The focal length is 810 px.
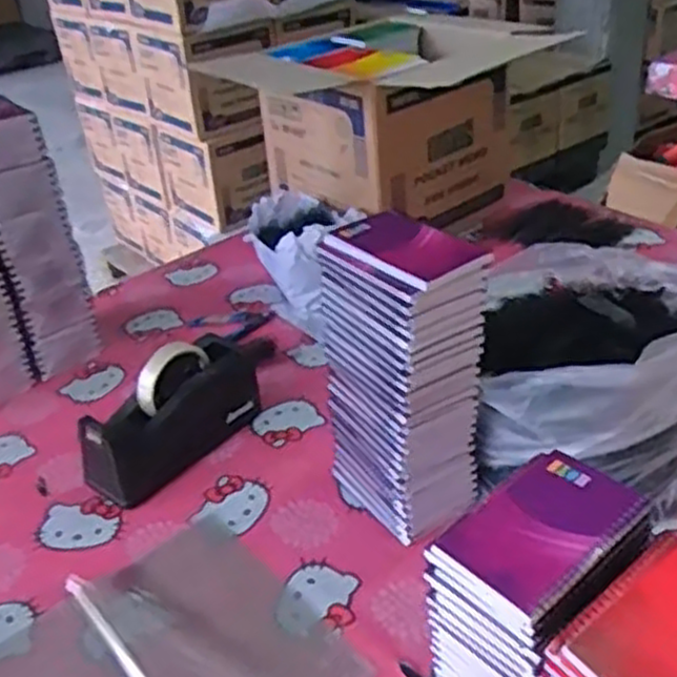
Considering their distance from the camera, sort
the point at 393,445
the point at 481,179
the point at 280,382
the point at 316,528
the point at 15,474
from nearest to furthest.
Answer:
the point at 393,445 < the point at 316,528 < the point at 15,474 < the point at 280,382 < the point at 481,179

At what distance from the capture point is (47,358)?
1.118 m

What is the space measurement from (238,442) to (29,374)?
0.347 meters

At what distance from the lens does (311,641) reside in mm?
714

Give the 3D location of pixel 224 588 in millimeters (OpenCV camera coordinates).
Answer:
(-106, 232, 775)

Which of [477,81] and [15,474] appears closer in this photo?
[15,474]

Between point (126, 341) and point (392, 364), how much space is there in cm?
60.7

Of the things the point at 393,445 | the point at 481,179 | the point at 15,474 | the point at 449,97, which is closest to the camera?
the point at 393,445

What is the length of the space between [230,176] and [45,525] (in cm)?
191.8

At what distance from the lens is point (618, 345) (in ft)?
2.662

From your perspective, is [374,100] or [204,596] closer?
[204,596]

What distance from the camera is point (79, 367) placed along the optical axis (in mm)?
1127

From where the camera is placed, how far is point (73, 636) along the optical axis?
74.7 cm

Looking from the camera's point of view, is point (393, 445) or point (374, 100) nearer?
point (393, 445)

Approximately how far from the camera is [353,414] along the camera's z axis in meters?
0.807

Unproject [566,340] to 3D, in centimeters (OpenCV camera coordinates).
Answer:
(22.6, 0.2, 80.0)

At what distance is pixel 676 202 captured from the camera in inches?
103.18

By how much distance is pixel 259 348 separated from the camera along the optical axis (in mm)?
1103

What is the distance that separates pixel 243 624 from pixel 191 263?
763mm

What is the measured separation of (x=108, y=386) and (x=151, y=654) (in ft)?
1.493

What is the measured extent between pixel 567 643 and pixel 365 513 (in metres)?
0.381

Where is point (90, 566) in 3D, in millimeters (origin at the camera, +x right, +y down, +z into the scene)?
(-243, 223, 822)

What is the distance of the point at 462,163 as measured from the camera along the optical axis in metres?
1.338
